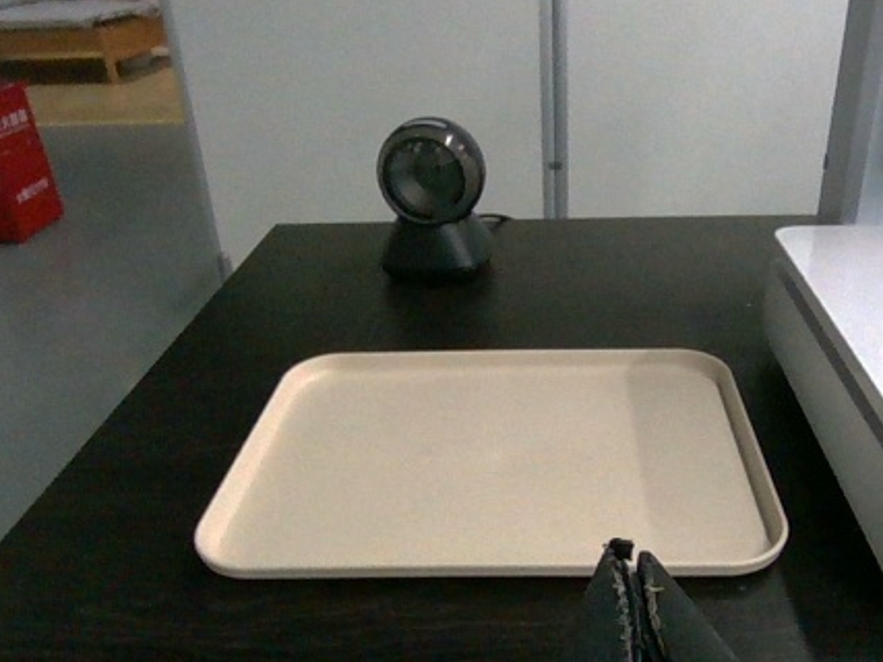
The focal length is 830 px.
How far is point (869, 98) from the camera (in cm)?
62.1
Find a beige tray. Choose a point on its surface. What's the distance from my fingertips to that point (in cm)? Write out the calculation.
Where the fingertips would meet: pixel (624, 578), depth ≈ 10.0 cm
Beige tray: pixel (387, 464), depth ≈ 49.6 cm
Forward = object depth - fingertip depth = 49.6 - 10.0 = 39.6 cm
Right of the fingertips ≈ -10.7 cm
Down from the fingertips ≈ 2.2 cm
Total distance = √(forward² + right² + down²) = √(39.6² + (-10.7)² + 2.2²) = 41.1 cm
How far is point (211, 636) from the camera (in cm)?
38.5
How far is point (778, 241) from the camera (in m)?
0.558
